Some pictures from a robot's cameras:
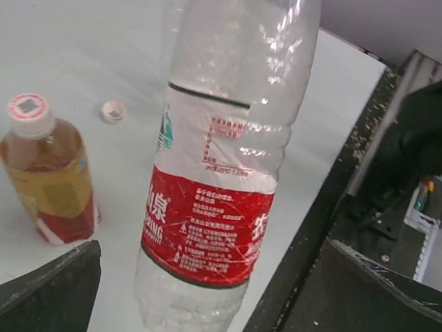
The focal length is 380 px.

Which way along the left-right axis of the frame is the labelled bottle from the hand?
left

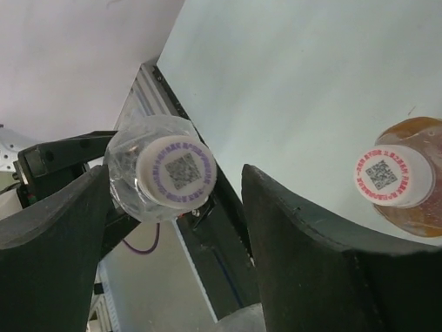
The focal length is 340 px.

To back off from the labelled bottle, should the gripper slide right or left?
left

